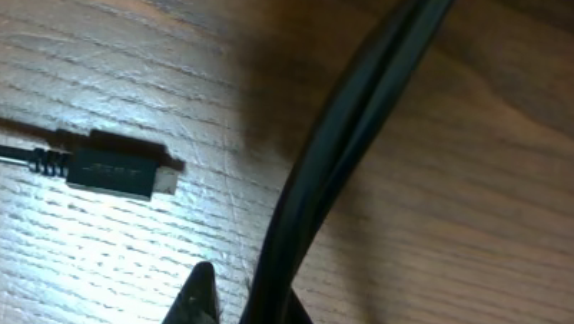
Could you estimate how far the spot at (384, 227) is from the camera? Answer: 12.9 cm.
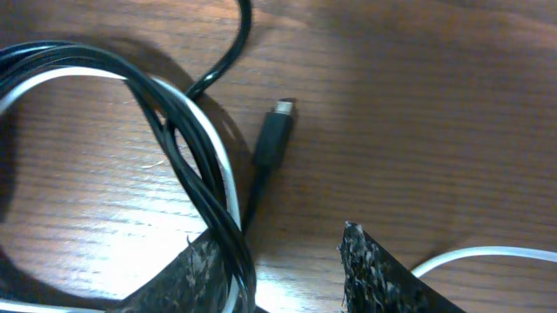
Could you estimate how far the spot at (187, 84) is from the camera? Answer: 11.8 cm.
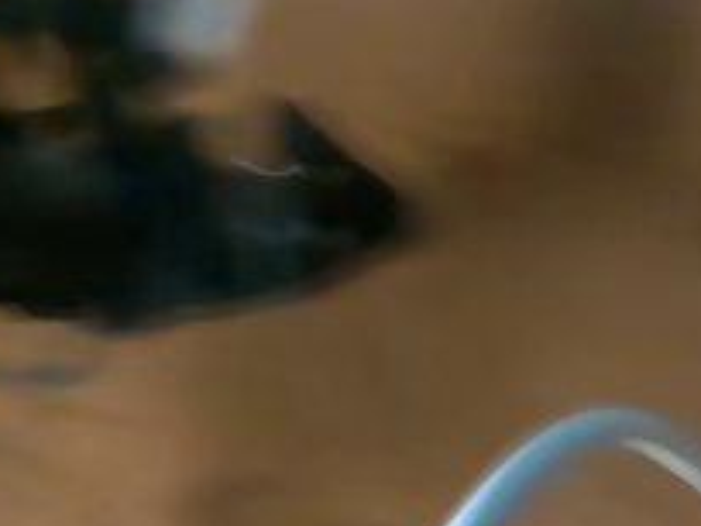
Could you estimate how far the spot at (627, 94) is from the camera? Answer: 52.0 cm.
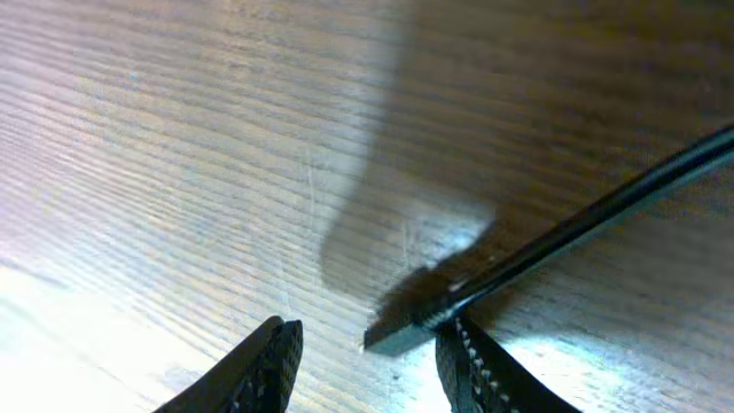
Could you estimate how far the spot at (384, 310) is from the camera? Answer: 10.1 cm.
